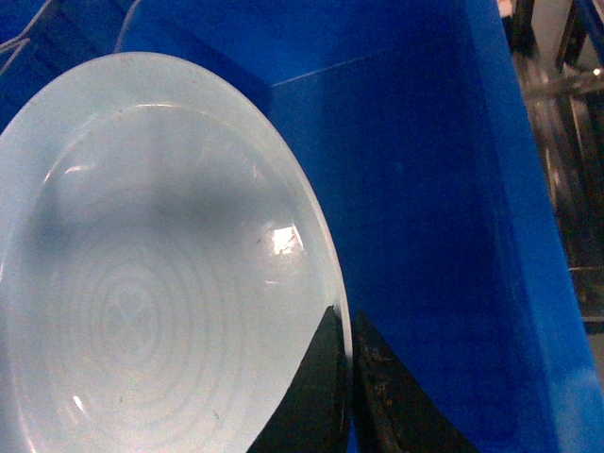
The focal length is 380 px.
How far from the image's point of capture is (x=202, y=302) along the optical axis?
0.419ft

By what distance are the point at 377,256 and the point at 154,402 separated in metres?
0.25

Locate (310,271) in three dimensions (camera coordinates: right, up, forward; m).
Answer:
(0.000, -0.010, 0.103)

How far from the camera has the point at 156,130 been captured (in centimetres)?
13.5

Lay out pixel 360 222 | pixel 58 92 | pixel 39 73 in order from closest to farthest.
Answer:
pixel 58 92 → pixel 360 222 → pixel 39 73

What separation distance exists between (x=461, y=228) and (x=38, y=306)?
29.9 centimetres

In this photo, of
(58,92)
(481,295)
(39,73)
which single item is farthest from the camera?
(39,73)

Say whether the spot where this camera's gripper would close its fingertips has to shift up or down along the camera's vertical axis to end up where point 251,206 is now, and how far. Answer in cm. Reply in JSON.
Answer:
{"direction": "up", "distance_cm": 3.2}

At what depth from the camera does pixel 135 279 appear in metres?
0.14

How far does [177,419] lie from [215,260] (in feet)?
0.18

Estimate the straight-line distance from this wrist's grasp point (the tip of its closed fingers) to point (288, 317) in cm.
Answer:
1.8

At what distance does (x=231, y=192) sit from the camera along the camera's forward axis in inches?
4.84

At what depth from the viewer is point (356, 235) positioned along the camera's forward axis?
36.7cm

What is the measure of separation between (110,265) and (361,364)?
0.369ft

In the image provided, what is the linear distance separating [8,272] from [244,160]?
0.386 ft

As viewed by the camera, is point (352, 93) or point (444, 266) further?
point (352, 93)

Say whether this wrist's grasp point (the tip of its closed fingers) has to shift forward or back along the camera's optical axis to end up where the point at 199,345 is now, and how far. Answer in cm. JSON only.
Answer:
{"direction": "forward", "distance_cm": 2.6}

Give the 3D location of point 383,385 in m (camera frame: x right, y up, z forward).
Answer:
(0.014, -0.028, 0.072)

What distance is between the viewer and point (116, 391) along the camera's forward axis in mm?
141

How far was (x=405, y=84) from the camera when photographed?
0.41 meters

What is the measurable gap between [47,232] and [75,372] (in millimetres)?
58

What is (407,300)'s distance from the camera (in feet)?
1.06

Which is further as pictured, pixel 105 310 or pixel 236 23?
pixel 236 23

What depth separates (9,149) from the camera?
0.14m

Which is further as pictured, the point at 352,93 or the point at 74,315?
the point at 352,93

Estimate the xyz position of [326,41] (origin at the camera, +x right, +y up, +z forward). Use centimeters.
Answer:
(2.0, 22.4, 43.2)

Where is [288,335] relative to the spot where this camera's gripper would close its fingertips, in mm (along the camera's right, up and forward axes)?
(-15, -6, 8)
